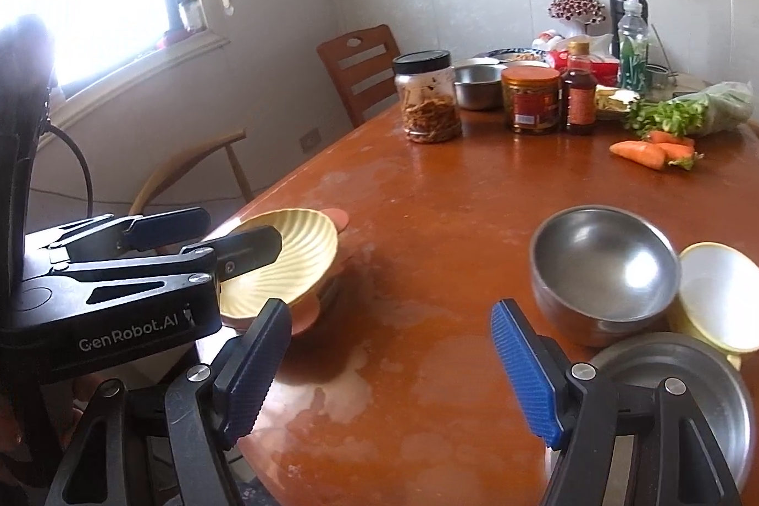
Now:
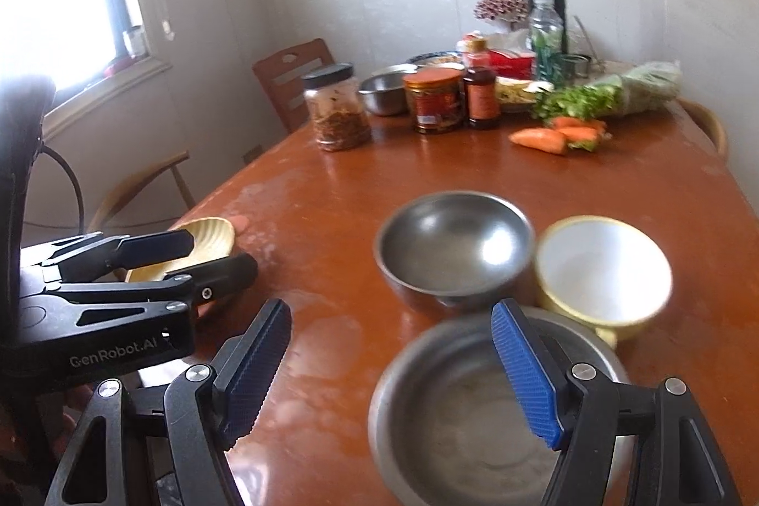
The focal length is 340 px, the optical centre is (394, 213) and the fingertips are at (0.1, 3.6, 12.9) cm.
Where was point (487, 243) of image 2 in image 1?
[634, 264]
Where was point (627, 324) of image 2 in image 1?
[748, 350]
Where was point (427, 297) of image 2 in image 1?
[587, 320]
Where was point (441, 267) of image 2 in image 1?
[595, 287]
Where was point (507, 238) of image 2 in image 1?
[651, 261]
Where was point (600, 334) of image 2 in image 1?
[730, 360]
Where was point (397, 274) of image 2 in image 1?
[557, 292]
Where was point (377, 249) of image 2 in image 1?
[533, 261]
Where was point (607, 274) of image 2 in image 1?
[716, 298]
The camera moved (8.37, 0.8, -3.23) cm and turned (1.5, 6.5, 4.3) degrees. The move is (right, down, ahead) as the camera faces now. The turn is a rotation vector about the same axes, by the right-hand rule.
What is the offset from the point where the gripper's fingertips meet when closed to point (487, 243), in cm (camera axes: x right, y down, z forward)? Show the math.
In image 1: (634, 264)
Lens distortion: too large to triangulate
Depth by eye ≈ 27.1 cm
Right of the camera ≈ 7.7 cm
Down from the camera ≈ 2.4 cm
From the fingertips = (right, down, depth) - fingertips = (7.7, 2.4, 27.1) - (0.1, 3.6, 12.9) = (7.6, -1.2, 14.2) cm
If I closed now, would that point be between the fingertips? no
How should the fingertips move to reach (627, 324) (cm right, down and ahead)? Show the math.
In image 1: (748, 350)
Lens distortion: too large to triangulate
Depth by eye ≈ 17.1 cm
Right of the camera ≈ 14.9 cm
Down from the camera ≈ 7.1 cm
From the fingertips = (right, down, depth) - fingertips = (14.9, 7.1, 17.1) - (0.1, 3.6, 12.9) = (14.8, 3.5, 4.2) cm
If I closed now, would that point be between the fingertips? no
